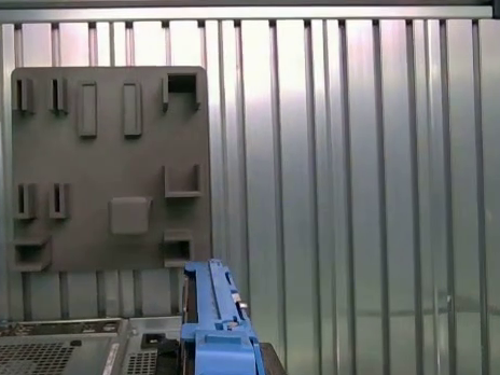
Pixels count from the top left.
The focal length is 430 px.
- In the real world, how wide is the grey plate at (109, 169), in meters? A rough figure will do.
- Just about 0.21 meters.
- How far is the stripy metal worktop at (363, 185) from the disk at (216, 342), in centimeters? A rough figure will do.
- They're about 40 centimeters apart.
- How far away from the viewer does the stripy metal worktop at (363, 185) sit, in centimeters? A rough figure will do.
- The camera is 48 centimeters from the stripy metal worktop at (363, 185).
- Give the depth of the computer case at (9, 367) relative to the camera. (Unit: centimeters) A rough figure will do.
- I'd estimate 34 centimeters.
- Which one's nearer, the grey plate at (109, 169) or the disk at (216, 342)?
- It's the disk.
